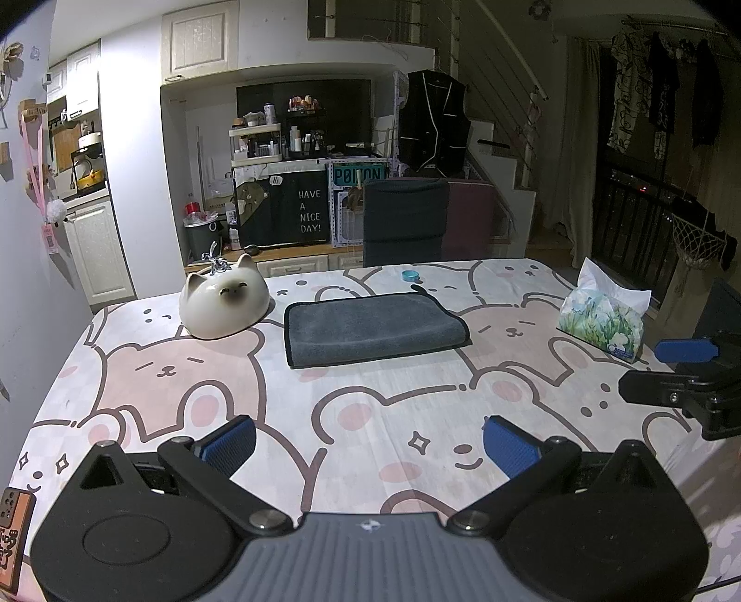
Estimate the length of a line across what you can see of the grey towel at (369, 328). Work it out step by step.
Physical size ≈ 30.4 cm
Endpoints: (285, 337), (463, 320)
Size in pixels = √((463 − 285)² + (337 − 320)²) = 179 px
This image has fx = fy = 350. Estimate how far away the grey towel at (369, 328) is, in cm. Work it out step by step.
Distance = focal length × physical size / size in pixels = 350 × 30.4 / 179 = 59.4 cm
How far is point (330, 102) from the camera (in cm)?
204.0
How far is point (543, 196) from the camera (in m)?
2.715
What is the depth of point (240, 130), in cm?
177.1
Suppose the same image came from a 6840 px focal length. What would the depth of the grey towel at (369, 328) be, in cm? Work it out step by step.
Distance = focal length × physical size / size in pixels = 6840 × 30.4 / 179 = 1161.7 cm
